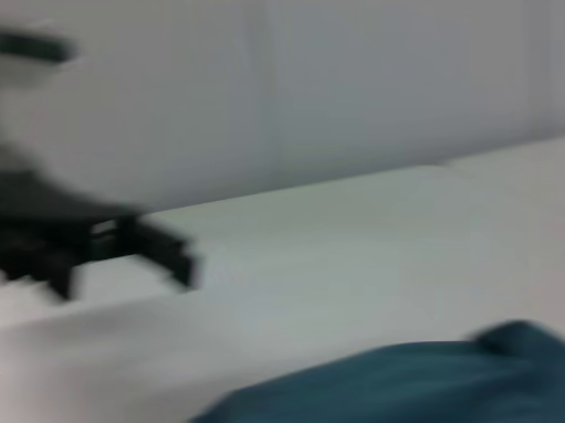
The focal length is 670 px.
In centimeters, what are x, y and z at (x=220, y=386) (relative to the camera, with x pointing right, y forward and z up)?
(-4.1, 44.7, -11.6)

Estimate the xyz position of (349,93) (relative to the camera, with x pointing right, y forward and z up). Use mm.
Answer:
(96, 958, 169)

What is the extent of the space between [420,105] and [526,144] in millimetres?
199

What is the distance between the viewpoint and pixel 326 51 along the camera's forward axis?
92.8 cm

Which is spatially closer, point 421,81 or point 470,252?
point 470,252

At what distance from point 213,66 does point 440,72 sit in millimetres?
339

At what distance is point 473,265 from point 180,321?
0.266m

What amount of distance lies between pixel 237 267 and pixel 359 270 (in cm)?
11.7

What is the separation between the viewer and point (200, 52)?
876mm

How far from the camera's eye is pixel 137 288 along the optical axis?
61.4cm

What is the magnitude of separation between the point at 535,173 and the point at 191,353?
0.571m

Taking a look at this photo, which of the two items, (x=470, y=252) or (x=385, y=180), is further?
(x=385, y=180)

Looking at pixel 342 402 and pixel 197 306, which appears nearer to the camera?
pixel 342 402

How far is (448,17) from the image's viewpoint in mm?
968

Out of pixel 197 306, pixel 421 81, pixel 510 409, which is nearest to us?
pixel 510 409

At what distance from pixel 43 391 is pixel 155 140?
1.589ft

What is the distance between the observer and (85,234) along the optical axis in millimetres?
389

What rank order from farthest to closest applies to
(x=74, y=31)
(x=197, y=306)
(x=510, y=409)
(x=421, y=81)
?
(x=421, y=81), (x=74, y=31), (x=197, y=306), (x=510, y=409)

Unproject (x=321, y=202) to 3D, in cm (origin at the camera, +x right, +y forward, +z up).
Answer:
(4.8, 82.3, 1.1)

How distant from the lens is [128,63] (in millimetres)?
852

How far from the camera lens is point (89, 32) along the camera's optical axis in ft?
2.710

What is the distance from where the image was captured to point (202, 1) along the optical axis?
85.8 centimetres

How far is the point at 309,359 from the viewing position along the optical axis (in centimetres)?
47.0
